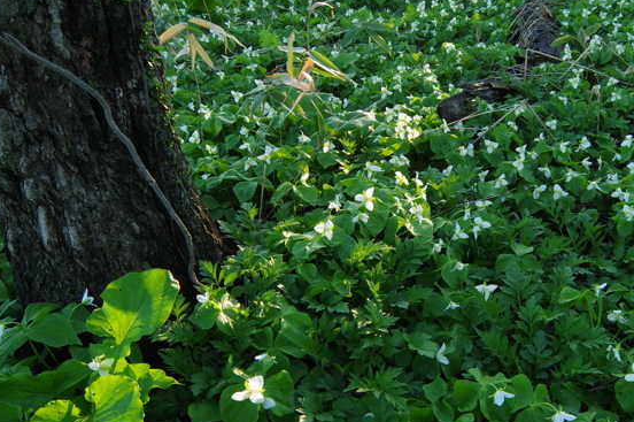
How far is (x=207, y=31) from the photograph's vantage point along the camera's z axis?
5.22m

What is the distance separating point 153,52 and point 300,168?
0.89 metres

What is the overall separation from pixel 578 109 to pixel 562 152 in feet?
1.70

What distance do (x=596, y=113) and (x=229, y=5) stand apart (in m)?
3.76

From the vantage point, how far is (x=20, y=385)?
5.36ft

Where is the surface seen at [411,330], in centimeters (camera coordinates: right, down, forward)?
(33, 41, 207)

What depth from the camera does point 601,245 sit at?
2506mm

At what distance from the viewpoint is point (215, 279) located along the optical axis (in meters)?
2.06

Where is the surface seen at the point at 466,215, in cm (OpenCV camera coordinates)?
(63, 2, 250)

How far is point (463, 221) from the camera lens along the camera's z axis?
2.46 meters

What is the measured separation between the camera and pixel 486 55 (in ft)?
13.5

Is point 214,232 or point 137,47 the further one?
point 214,232

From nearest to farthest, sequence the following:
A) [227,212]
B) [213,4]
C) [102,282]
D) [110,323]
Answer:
[110,323], [102,282], [227,212], [213,4]

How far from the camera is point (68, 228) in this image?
2.03 metres

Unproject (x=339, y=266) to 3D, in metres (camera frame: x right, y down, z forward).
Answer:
(0.09, 0.20, 2.25)

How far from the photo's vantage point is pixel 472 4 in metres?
5.53

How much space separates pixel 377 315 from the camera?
6.39ft

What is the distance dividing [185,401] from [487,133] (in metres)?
2.12

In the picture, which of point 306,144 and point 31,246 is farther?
point 306,144

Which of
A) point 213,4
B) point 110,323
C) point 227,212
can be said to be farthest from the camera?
point 213,4

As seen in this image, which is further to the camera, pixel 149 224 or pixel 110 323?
pixel 149 224

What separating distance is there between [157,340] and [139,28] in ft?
3.10

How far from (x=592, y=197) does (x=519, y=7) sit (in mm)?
2964
